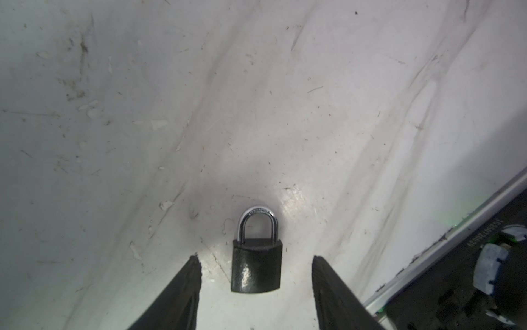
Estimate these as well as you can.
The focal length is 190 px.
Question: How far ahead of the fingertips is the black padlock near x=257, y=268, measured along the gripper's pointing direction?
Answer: 0.6 inches

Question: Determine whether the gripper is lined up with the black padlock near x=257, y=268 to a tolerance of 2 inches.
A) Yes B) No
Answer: A

